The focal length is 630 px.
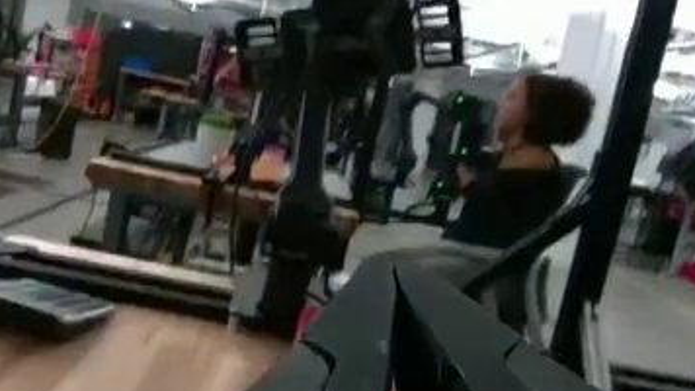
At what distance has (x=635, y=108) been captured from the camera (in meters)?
0.765

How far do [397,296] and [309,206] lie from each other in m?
0.671

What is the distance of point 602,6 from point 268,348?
4896mm

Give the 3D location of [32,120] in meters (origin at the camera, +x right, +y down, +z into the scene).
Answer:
(-2.733, -0.652, 5.420)

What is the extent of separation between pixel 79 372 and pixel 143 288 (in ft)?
0.693

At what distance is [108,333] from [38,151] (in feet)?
18.010

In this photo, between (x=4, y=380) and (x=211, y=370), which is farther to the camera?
(x=211, y=370)

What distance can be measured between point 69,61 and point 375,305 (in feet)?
19.319

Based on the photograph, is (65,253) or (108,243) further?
(108,243)

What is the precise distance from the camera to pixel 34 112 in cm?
540.1

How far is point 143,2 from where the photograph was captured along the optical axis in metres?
5.310

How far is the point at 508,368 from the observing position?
0.068m

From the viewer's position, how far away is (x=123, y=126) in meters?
5.438

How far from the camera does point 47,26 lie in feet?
17.345

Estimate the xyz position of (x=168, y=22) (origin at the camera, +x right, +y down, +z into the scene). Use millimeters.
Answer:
(-1528, -1478, 5352)

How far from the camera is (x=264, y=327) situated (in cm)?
77.2

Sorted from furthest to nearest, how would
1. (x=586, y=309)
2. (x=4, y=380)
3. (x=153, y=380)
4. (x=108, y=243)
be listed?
(x=108, y=243)
(x=586, y=309)
(x=153, y=380)
(x=4, y=380)

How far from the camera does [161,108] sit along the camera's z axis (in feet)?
17.835

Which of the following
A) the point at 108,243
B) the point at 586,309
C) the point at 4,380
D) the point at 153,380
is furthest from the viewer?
the point at 108,243

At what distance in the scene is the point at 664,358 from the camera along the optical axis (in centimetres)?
379.6

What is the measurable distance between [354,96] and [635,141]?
0.402 metres

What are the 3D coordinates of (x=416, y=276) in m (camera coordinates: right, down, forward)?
(0.011, 0.012, 0.097)

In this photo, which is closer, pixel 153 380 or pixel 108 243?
pixel 153 380
